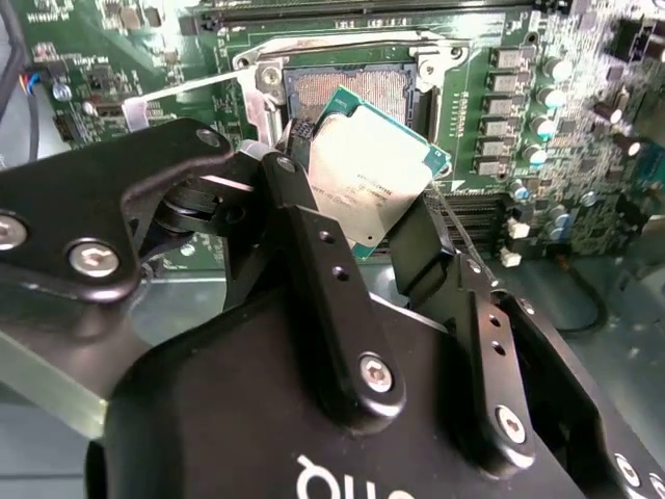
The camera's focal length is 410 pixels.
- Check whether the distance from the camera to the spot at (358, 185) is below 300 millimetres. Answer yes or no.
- Yes
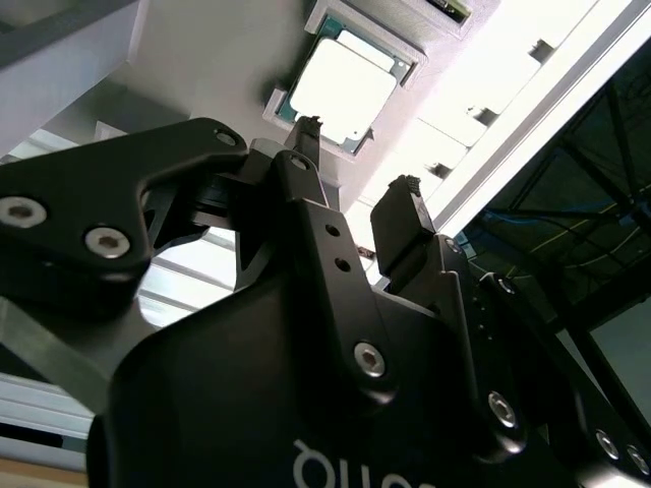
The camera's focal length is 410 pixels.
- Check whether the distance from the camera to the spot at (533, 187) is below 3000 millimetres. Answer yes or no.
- Yes
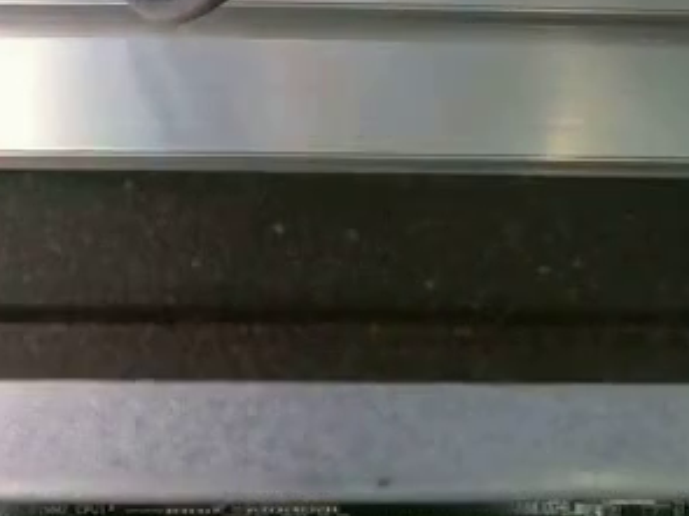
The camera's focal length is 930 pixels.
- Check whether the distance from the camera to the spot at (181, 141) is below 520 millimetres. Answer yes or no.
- Yes
